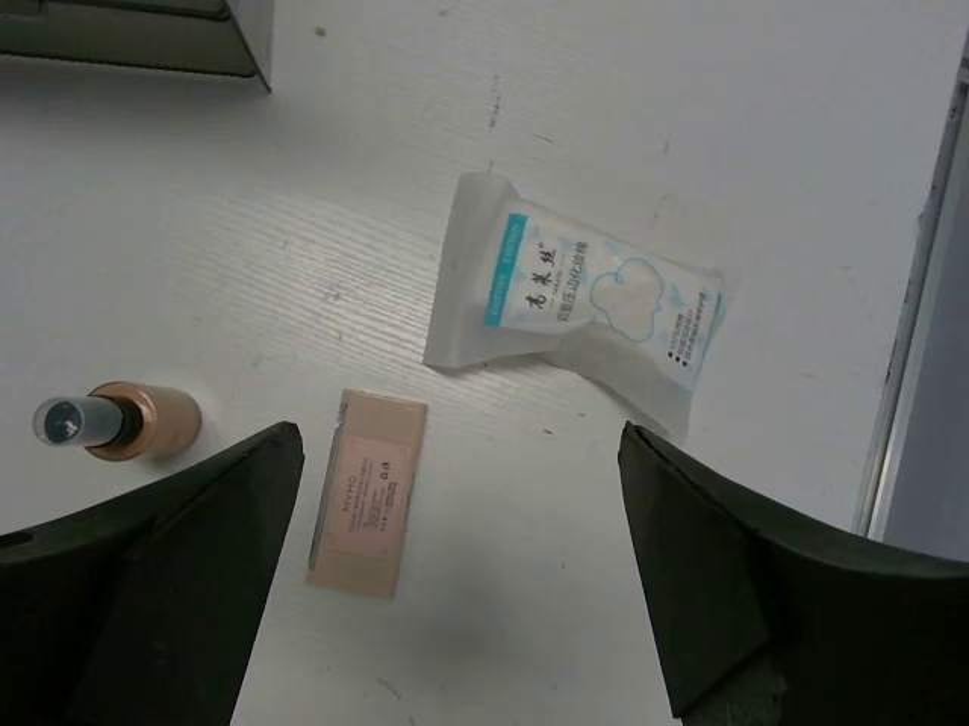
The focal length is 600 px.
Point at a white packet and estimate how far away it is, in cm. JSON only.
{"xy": [533, 280], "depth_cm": 30.3}
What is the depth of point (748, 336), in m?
0.35
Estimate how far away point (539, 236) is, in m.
0.31
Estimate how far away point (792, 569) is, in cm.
6.8
